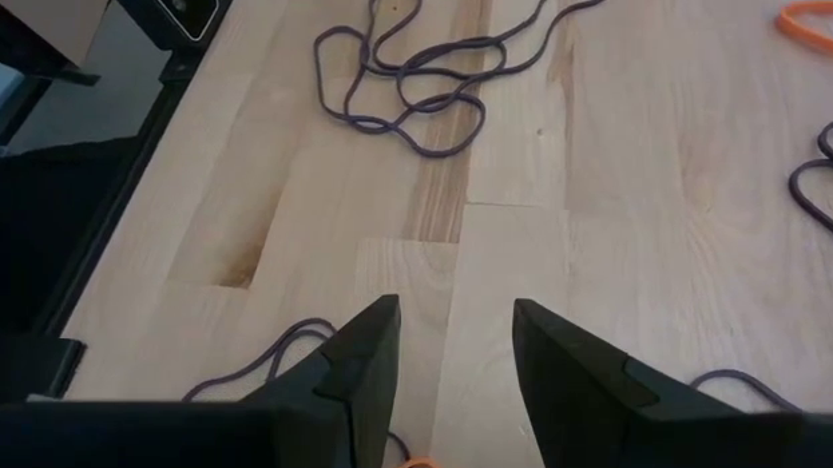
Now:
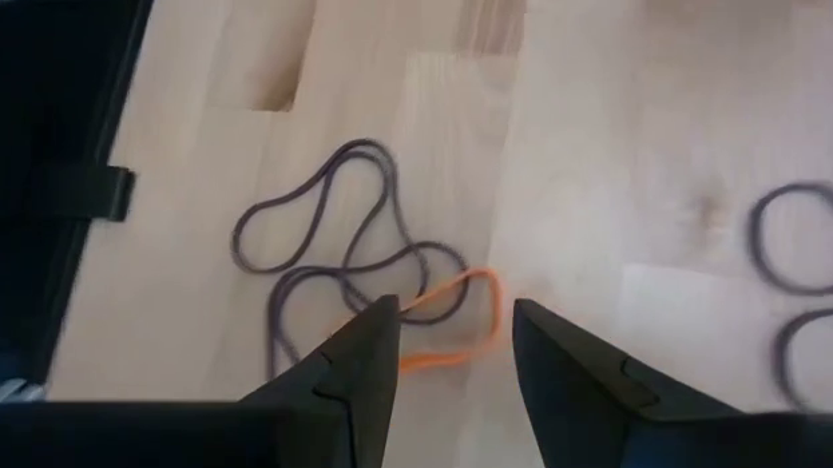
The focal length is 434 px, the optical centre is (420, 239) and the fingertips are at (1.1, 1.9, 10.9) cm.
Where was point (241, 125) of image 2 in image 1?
[199, 300]
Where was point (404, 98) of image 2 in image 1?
[355, 278]
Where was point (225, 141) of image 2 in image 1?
[181, 315]
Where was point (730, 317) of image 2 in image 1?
out of view
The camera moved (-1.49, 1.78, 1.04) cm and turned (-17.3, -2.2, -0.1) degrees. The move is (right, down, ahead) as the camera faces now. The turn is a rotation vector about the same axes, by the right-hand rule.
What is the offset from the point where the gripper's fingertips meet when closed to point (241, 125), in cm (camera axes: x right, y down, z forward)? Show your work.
Match in image 1: (199, 300)
Lens distortion: small
Without the rotation = (199, 300) rotated by (17.3, 2.2, 0.1) degrees = (219, 168)
Disparity in y = 168 − 125 = 43 px
Pixels from centre = 168 − 239 = -71 px
Depth = (focal length × move down − pixels from centre × move ahead) ÷ disparity = (434 × 1.78 − (-71) × 1.04) ÷ 43 = (772.52 − (-73.84)) ÷ 43 = 846.36 ÷ 43 = 19.7 cm
Right of the camera = (x − centre x) × depth ÷ focal length = (241 − 420) × 19.7 ÷ 434 = -8.1 cm
Down from the camera = (y − centre y) × depth ÷ focal length = (125 − 239) × 19.7 ÷ 434 = -5.2 cm
From the fingertips = (right, down, depth) − fingertips = (-8.1, -5.2, 19.7) − (1.1, 1.9, 10.9) = (-9.2, -7.1, 8.8) cm
Between the fingers? no
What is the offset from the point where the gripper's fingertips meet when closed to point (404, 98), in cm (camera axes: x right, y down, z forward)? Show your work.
Match in image 1: (355, 278)
Lens distortion: small
Without the rotation = (355, 278) rotated by (17.3, 2.2, 0.1) degrees = (371, 145)
Disparity in y = 145 − 98 = 47 px
Pixels from centre = 145 − 239 = -94 px
Depth = (focal length × move down − pixels from centre × move ahead) ÷ disparity = (434 × 1.78 − (-94) × 1.04) ÷ 47 = (772.52 − (-97.76)) ÷ 47 = 870.28 ÷ 47 = 18.5 cm
Right of the camera = (x − centre x) × depth ÷ focal length = (404 − 420) × 18.5 ÷ 434 = -0.7 cm
Down from the camera = (y − centre y) × depth ÷ focal length = (98 − 239) × 18.5 ÷ 434 = -6.0 cm
From the fingertips = (right, down, depth) − fingertips = (-0.7, -6.0, 18.5) − (1.1, 1.9, 10.9) = (-1.8, -7.9, 7.6) cm
Between the fingers? no
